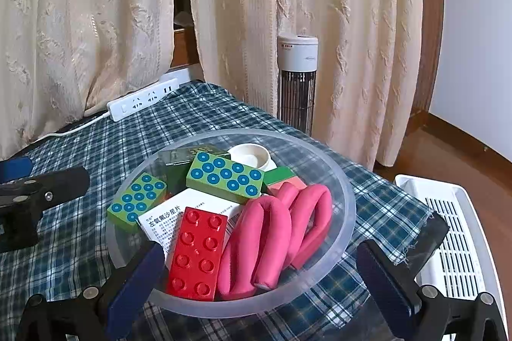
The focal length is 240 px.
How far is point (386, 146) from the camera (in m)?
1.274
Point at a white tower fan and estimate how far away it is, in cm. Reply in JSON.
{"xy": [296, 81], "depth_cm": 62.6}
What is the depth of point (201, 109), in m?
0.437
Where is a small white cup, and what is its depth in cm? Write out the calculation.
Pixel: (248, 153)
Edges: (230, 147), (274, 162)
Apparent size = √((274 - 230)² + (162 - 147)²) = 46 px
Actual size ≈ 5.3 cm
Distance from the camera = focal length · actual size / apparent size = 240 · 5.3 / 46 = 27.7 cm
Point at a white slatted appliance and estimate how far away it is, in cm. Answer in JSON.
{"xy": [454, 249], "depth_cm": 28.7}
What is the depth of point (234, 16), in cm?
49.7
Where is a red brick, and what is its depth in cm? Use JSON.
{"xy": [199, 252], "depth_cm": 14.2}
